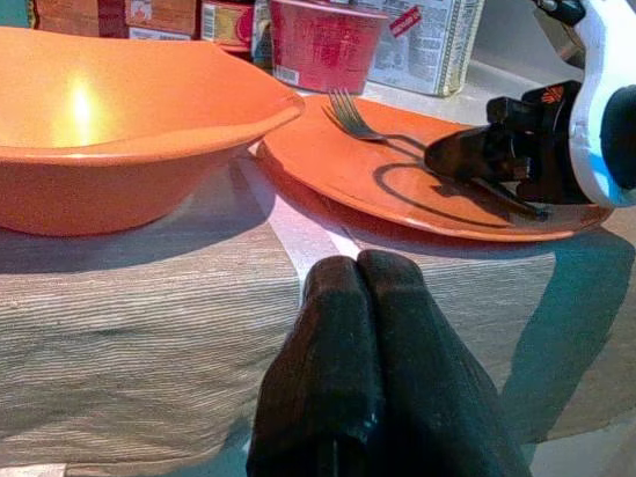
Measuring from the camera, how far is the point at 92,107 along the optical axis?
240 millimetres

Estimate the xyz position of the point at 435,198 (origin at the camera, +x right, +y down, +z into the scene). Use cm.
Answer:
(6.2, -2.1, 24.8)

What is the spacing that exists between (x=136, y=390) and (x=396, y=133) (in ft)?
0.78

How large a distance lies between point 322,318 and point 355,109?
0.965 feet

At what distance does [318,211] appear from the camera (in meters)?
0.22

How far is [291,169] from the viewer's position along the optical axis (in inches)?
9.23

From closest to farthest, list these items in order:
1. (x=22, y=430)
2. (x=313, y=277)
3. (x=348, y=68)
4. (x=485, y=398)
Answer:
(x=485, y=398)
(x=313, y=277)
(x=22, y=430)
(x=348, y=68)

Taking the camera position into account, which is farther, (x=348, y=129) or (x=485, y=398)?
(x=348, y=129)

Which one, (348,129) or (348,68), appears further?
(348,68)

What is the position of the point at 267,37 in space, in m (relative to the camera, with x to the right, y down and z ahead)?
(-0.051, -0.204, 0.477)

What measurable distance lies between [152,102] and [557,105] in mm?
198

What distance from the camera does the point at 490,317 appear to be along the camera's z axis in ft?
0.76

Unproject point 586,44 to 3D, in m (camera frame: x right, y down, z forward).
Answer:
(0.115, -0.083, 0.198)

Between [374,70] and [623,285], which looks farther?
[374,70]

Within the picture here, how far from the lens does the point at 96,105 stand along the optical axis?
240mm

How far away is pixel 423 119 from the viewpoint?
0.36 m

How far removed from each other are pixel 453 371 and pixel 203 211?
0.514ft

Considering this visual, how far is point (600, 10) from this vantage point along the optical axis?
19.2 cm

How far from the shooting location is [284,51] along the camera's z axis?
0.44m

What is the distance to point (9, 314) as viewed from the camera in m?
0.14

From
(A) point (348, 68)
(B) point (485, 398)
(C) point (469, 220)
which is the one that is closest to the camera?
(B) point (485, 398)

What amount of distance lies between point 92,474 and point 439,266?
161mm

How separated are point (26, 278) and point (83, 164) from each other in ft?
0.18
